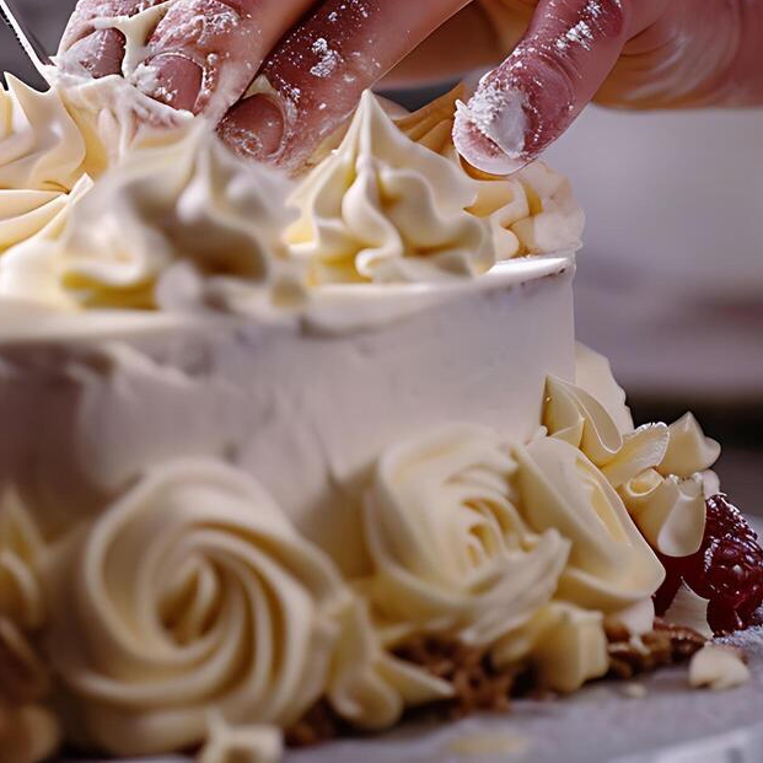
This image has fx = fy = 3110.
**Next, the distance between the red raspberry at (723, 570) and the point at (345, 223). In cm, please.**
9.3cm

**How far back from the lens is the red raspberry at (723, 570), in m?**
0.546m

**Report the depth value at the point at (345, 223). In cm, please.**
52.7cm

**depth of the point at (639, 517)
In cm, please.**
55.2cm

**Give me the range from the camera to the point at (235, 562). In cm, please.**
48.0cm

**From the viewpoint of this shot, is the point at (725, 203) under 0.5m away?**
Nope

